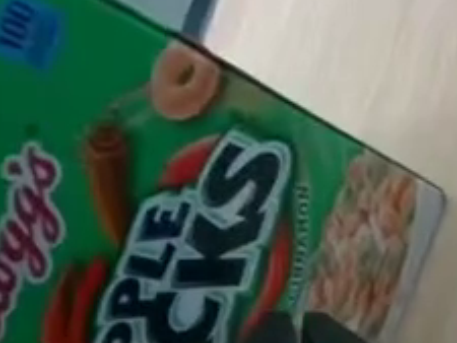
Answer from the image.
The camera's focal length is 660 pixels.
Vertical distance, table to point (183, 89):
7.7 centimeters
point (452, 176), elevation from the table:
0.0 centimeters
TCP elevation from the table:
5.3 centimeters
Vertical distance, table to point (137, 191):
7.9 centimeters
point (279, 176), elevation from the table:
5.2 centimeters
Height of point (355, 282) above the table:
2.2 centimeters
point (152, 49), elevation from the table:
8.4 centimeters
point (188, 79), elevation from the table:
7.7 centimeters
